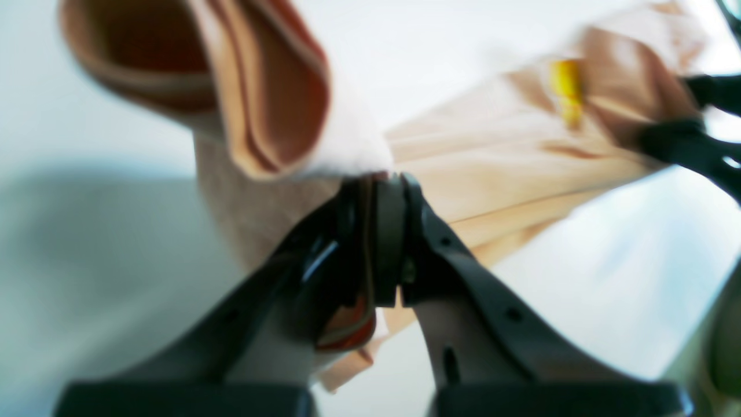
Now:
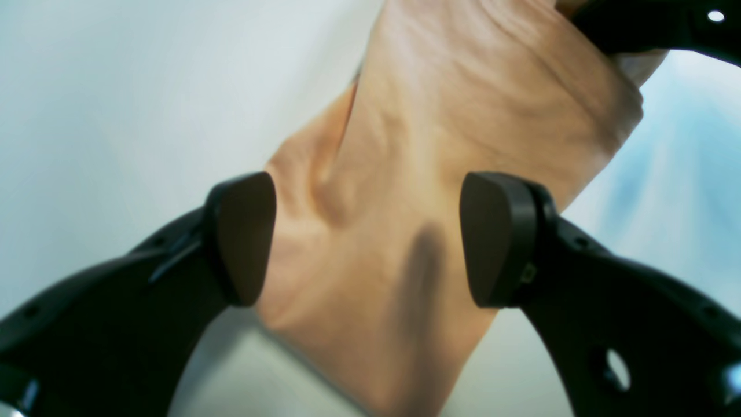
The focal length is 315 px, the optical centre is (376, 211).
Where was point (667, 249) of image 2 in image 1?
[641, 293]
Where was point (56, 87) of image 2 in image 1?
[307, 14]
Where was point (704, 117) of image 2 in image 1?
[691, 219]
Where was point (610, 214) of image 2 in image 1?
[616, 256]
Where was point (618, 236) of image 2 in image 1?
[616, 272]
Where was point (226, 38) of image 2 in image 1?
[427, 34]
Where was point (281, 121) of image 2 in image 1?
[446, 106]
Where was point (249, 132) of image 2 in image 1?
[424, 104]
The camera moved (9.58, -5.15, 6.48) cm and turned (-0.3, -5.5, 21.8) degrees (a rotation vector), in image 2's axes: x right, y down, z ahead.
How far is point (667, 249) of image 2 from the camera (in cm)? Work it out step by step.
Same point in image 1: (641, 293)
Lens distortion: small
Corrected for the turn = (641, 293) rotated by (0.3, 5.5, -21.8) degrees = (710, 179)
Shift in y = 179 − 249 = -70 px
Pixels from centre = 179 − 211 = -32 px
Depth = (focal length × move down − pixels from centre × move ahead) ÷ shift = (315 × (-5.15) − (-32) × 6.48) ÷ (-70) = (-1622.25 − (-207.36)) ÷ (-70) = -1414.89 ÷ (-70) = 20.2 cm
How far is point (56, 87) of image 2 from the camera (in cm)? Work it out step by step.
Same point in image 1: (307, 14)
Lens distortion: too large to triangulate
Depth by eye ≈ 16.7 cm
